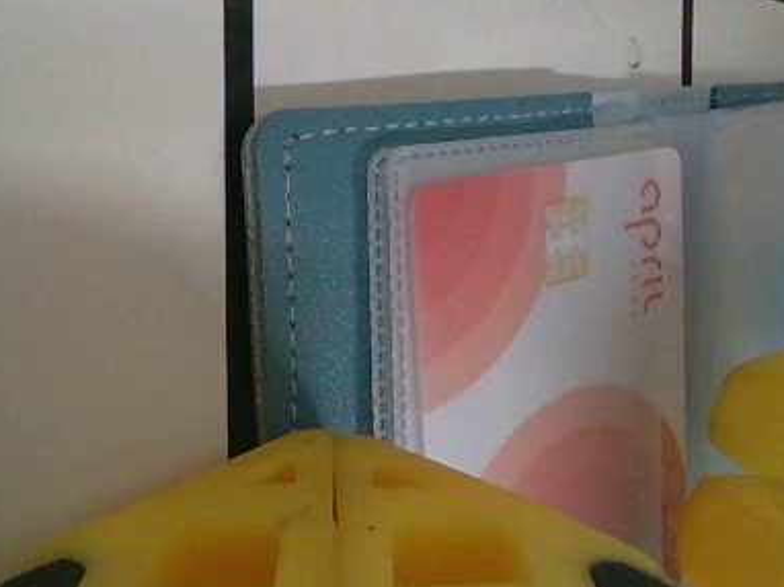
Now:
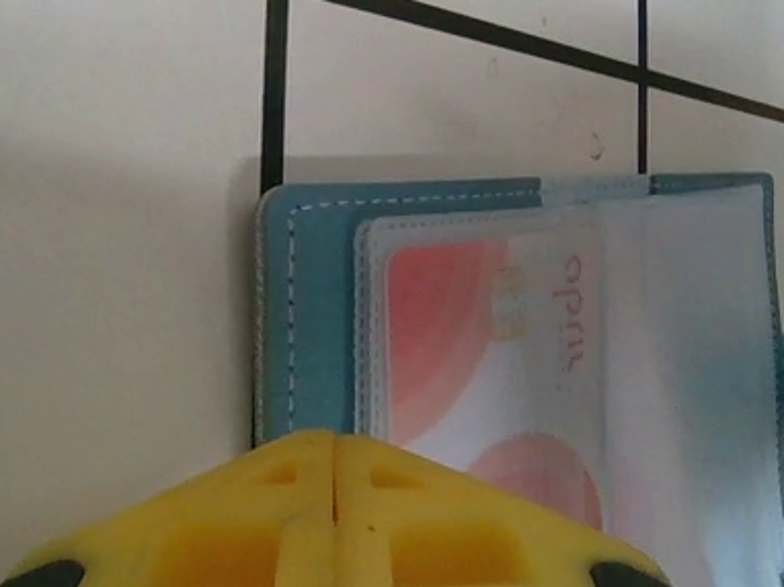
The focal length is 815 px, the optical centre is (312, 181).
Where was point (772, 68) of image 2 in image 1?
out of view
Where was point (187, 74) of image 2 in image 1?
out of view
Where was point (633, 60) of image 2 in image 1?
out of view
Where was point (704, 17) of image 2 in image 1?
out of view
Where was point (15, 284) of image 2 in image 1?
out of view
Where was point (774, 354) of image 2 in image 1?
out of view
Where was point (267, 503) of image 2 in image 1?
on the gripper
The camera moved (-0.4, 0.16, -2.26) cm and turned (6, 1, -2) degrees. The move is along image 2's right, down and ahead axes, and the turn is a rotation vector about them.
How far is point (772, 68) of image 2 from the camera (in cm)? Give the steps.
Match in image 1: out of view, so can't triangulate
Depth by eye ~ 22.2 cm
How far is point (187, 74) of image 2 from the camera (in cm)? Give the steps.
Match in image 1: out of view, so can't triangulate
Depth by eye ~ 10.6 cm
